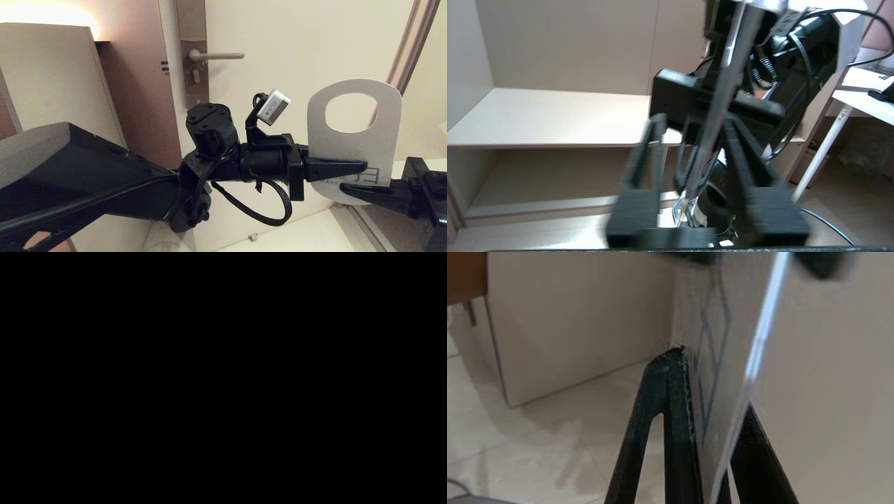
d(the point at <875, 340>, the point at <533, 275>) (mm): 612
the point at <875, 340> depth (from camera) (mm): 536
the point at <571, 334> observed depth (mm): 1096
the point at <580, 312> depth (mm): 1074
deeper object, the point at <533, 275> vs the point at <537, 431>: point at <537, 431>
